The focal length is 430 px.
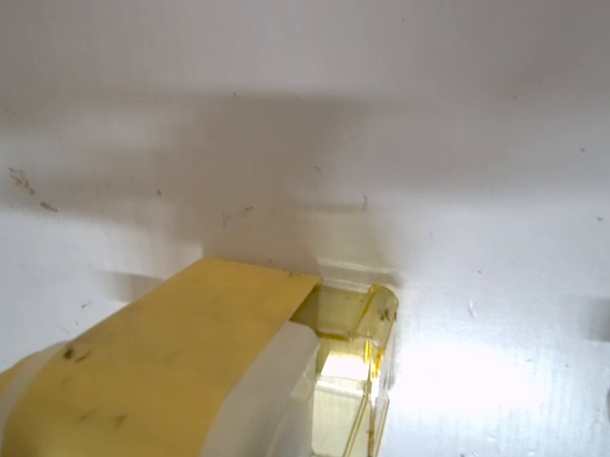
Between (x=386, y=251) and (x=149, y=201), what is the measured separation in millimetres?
90

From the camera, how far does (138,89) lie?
0.155 meters

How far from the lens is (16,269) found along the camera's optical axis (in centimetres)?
19.5

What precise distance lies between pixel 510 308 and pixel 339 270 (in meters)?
0.058

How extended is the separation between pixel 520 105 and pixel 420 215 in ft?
0.135

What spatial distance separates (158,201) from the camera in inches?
6.48

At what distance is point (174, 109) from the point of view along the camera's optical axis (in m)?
0.153

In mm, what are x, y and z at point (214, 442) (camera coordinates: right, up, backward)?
(-18, -42, -88)

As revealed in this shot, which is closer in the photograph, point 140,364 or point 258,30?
point 140,364

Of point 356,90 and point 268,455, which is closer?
point 268,455

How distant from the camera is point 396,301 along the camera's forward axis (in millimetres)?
145

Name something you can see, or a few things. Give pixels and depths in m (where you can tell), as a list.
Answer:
- yellow sharpener (148, 431): 0.091 m
- yellow tray (352, 378)

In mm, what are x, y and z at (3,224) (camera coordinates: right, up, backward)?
(-126, 1, -191)

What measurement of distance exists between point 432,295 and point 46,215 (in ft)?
0.511

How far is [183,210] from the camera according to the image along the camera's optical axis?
0.162 m

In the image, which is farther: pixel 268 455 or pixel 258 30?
pixel 258 30

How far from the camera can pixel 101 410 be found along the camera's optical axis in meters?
0.095

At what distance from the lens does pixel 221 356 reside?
4.19 inches
